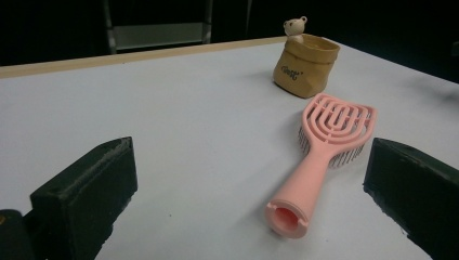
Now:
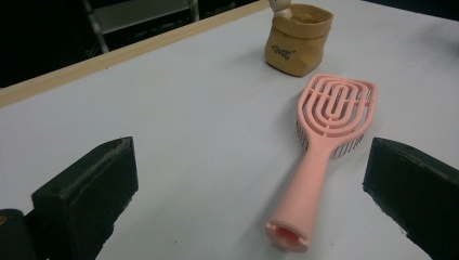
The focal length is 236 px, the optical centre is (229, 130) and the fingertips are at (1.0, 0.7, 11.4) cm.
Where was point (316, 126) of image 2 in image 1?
[319, 133]
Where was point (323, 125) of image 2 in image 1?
[325, 133]
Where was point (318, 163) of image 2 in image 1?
[319, 162]
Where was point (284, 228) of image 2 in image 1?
[284, 208]
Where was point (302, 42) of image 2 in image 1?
[310, 65]
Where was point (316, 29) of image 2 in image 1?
[324, 55]
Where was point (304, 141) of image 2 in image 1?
[306, 147]
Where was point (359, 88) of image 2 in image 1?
[360, 109]
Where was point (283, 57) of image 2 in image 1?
[290, 78]
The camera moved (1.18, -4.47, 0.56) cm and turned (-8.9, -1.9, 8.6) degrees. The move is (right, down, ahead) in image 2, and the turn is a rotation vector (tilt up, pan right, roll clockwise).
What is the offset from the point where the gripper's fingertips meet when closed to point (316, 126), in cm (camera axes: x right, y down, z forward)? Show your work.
In image 1: (319, 133)
Lens distortion: small
With the camera's turn undone = (319, 133) rotated by (8.9, 1.9, -8.6) degrees = (326, 81)
Disparity in y = 81 - 126 = -45 px
Pixels from centre = 81 - 130 = -49 px
Depth = (focal length · move down - pixels from centre · move ahead) / disparity = (236 · (-4.47) - (-49) · 0.56) / (-45) = (-1054.92 - (-27.44)) / (-45) = -1027.48 / (-45) = 22.8 cm
Right of the camera = (x - centre x) · depth / focal length = (316 - 229) · 22.8 / 236 = 8.4 cm
Down from the camera = (y - centre y) · depth / focal length = (126 - 130) · 22.8 / 236 = -0.4 cm
From the fingertips = (right, down, depth) - fingertips = (8.4, -0.4, 22.8) - (1.0, 0.7, 11.4) = (7.4, -1.1, 11.4) cm
Is that point where the fingertips would close? no
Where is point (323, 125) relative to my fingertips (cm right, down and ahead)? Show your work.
In image 1: (325, 133)
Lens distortion: small
With the camera's turn undone = (325, 133) rotated by (8.9, 1.9, -8.6) degrees = (332, 81)
Disparity in y = 81 - 125 = -44 px
Pixels from centre = 81 - 130 = -49 px
Depth = (focal length · move down - pixels from centre · move ahead) / disparity = (236 · (-4.47) - (-49) · 0.56) / (-44) = (-1054.92 - (-27.44)) / (-44) = -1027.48 / (-44) = 23.4 cm
Right of the camera = (x - centre x) · depth / focal length = (323 - 229) · 23.4 / 236 = 9.3 cm
Down from the camera = (y - centre y) · depth / focal length = (125 - 130) · 23.4 / 236 = -0.5 cm
From the fingertips = (right, down, depth) - fingertips = (9.3, -0.5, 23.4) - (1.0, 0.7, 11.4) = (8.3, -1.2, 12.0) cm
Is that point where the fingertips would close? no
